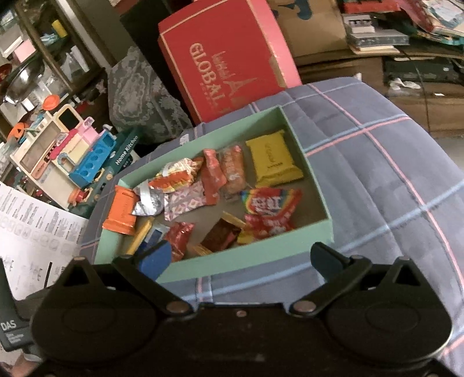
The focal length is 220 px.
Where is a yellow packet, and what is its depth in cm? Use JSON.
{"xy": [273, 159], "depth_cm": 32.8}
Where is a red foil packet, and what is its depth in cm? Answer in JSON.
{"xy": [180, 238], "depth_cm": 30.2}
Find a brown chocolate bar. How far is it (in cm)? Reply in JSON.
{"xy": [220, 235], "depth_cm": 30.0}
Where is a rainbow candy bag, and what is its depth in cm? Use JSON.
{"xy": [270, 203], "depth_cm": 27.3}
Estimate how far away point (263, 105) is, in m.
0.486
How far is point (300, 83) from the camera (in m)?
0.538
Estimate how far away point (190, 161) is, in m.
0.399
